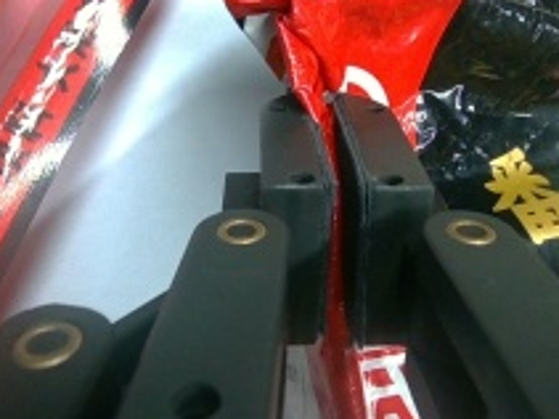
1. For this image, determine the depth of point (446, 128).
11.8 cm
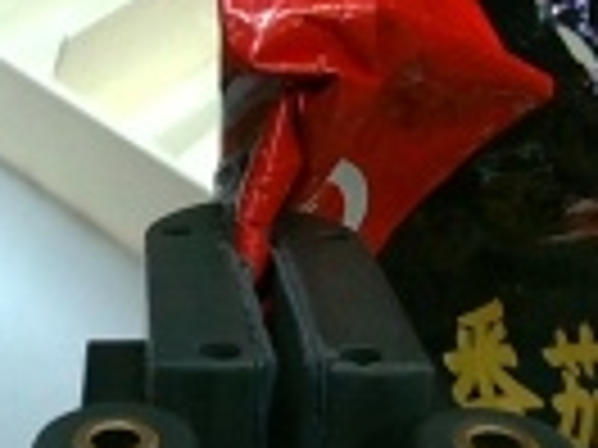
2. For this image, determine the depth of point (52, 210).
32.4 cm
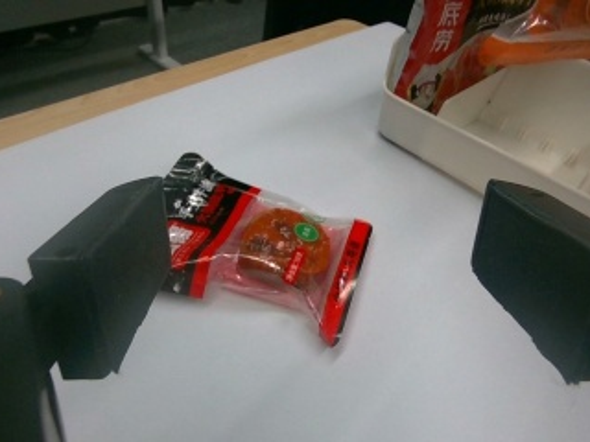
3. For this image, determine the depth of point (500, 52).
29.6 cm
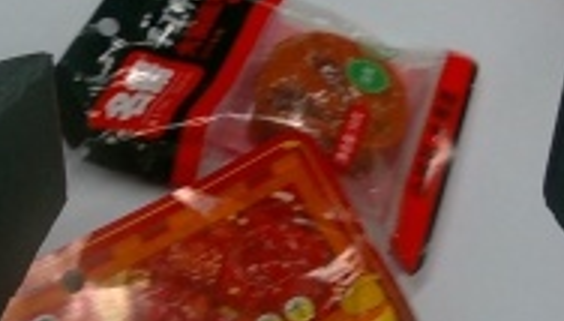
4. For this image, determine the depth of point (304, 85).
24.8 cm
